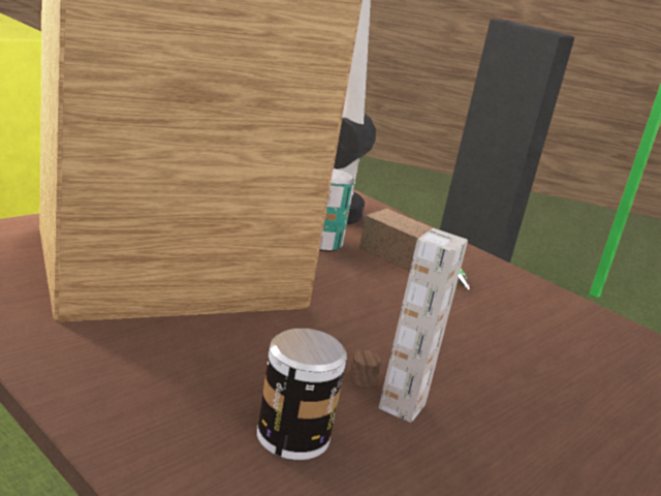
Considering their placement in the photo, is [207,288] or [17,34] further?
[17,34]

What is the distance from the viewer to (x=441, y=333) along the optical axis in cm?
79.6

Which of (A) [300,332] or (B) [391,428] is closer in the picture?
(A) [300,332]

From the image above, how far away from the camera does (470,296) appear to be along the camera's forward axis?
1134mm

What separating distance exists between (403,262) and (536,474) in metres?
0.482

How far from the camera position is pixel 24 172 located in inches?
80.42

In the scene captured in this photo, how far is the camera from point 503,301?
113.7cm

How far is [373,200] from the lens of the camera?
1.467m

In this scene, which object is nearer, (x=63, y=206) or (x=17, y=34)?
(x=63, y=206)

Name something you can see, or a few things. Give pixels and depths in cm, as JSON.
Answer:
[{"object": "box", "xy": [421, 322], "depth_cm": 76.6}, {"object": "can", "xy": [301, 394], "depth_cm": 68.5}]

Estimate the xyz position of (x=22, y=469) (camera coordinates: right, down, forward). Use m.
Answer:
(-0.671, 0.482, 1.609)

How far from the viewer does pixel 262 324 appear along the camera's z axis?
949 mm

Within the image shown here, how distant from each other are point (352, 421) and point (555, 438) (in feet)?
0.758

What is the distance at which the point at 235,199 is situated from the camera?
89.9 centimetres

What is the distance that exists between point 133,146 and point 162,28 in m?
0.132

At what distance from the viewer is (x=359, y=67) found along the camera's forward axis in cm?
124.0

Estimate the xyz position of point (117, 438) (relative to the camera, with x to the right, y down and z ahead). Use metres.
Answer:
(-0.204, 0.182, 0.707)

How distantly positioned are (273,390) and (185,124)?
1.064 ft
